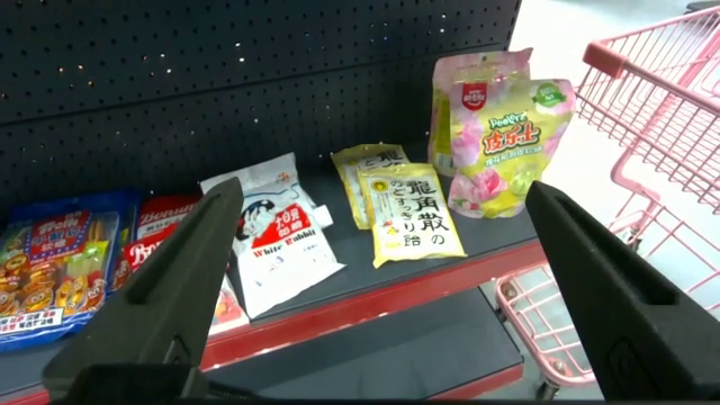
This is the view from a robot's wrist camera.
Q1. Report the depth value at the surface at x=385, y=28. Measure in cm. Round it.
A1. Looks like 56 cm.

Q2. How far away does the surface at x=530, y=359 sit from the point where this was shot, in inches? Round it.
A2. It's roughly 34 in from the lens.

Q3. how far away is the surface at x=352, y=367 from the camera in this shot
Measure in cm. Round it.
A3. 81 cm, roughly.

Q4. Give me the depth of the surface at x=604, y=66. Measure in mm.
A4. It's about 523 mm away.

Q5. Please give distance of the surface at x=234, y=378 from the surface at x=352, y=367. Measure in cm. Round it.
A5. Around 25 cm.

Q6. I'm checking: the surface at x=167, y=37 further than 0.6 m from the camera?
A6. no

